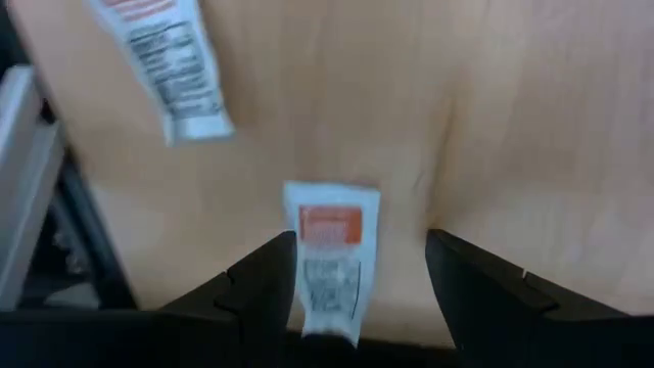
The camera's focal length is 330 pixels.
(1) Give the depth of the thin white packet at (155,27) relative to the camera. Report lengths in inches. Tell me briefly.
Solution: About 3.4 inches from the camera.
(2) sideways offset the small white packet at (332,210) vs gripper
Report lengths in inches. Tell me briefly.
Solution: Roughly 0.4 inches to the left.
(3) how much do we shift the wrist sideways to center the fingers on the thin white packet at (155,27)
Report lengths in inches. Tell me briefly.
Solution: Probably 2.2 inches to the left.
(4) On the wrist camera, does the arm need to shift up or down to be pointed dead at the thin white packet at (155,27)? Tell me briefly.
Solution: Up in the wrist-cam view.
